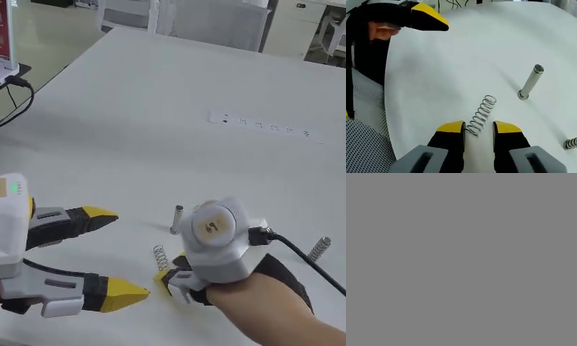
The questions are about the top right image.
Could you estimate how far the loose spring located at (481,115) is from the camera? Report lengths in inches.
5.2
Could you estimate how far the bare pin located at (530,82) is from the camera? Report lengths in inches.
4.2
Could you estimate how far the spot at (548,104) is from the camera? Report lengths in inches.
4.8
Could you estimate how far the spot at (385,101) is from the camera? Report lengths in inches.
6.3
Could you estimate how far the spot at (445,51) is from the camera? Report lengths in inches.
8.3
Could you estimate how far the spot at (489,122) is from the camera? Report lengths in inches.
4.9
